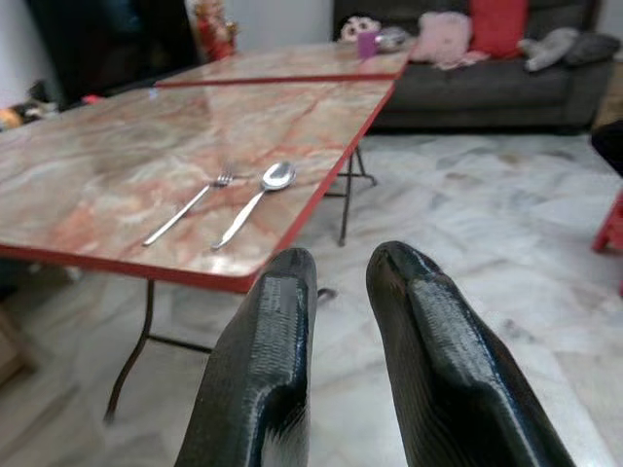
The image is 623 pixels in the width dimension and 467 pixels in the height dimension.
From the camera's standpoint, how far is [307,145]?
63.0 cm

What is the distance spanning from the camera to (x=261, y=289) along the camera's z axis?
2.84 inches

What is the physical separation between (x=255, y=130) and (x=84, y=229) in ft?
1.211

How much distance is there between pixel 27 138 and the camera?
0.887 metres

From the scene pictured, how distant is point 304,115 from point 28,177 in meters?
0.496

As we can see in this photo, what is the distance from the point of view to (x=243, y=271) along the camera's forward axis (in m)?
0.352

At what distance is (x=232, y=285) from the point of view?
35.0cm

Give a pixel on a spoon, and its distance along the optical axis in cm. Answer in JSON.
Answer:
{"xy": [277, 176], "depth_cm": 49.9}

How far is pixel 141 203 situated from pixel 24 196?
0.213 metres

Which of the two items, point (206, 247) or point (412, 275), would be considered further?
point (206, 247)

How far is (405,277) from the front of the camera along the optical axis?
7.7 cm

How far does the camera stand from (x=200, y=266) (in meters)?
0.365

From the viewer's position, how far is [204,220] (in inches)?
17.38

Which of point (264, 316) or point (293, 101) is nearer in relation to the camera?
point (264, 316)

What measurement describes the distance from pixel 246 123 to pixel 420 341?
77.5 cm

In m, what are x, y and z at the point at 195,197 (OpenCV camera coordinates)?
(-0.145, -0.045, 0.487)

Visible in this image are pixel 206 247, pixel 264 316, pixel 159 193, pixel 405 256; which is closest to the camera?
pixel 264 316

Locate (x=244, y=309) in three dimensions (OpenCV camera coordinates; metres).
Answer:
(-0.012, 0.013, 0.070)
